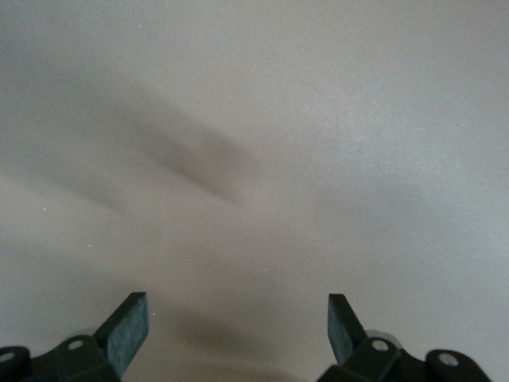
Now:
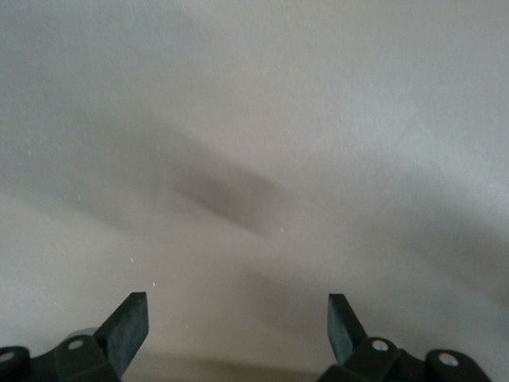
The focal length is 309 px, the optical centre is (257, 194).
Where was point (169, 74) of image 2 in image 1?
[175, 151]
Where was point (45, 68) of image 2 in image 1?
[64, 143]
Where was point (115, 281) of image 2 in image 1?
hidden
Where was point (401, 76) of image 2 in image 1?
[366, 159]
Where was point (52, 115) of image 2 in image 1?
[68, 181]
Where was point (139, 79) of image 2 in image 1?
[149, 155]
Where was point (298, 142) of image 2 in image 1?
[282, 207]
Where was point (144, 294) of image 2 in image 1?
on the gripper
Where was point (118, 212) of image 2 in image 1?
[124, 258]
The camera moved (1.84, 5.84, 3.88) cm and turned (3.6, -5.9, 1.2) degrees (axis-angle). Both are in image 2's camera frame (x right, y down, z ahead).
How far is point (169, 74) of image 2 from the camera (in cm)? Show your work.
Same point in image 1: (175, 151)
Lens distortion: small
Without the rotation = (175, 151) rotated by (-3.6, 5.9, -1.2) degrees = (208, 173)
Parallax in y = 173 - 74 = 99 px
Pixels from centre = 173 - 194 = -21 px
Depth = (focal length * move down - pixels from centre * move ahead) / parallax = (309 * 5.84 - (-21) * 3.88) / 99 = (1804.56 - (-81.48)) / 99 = 1886.04 / 99 = 19.1 cm
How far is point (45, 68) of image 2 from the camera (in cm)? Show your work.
Same point in image 1: (64, 143)
Lens distortion: small
Without the rotation = (64, 143) rotated by (-3.6, 5.9, -1.2) degrees = (106, 169)
Parallax in y = 169 - 68 = 101 px
Pixels from centre = 169 - 194 = -25 px
Depth = (focal length * move down - pixels from centre * move ahead) / parallax = (309 * 5.84 - (-25) * 3.88) / 101 = (1804.56 - (-97)) / 101 = 1901.56 / 101 = 18.8 cm
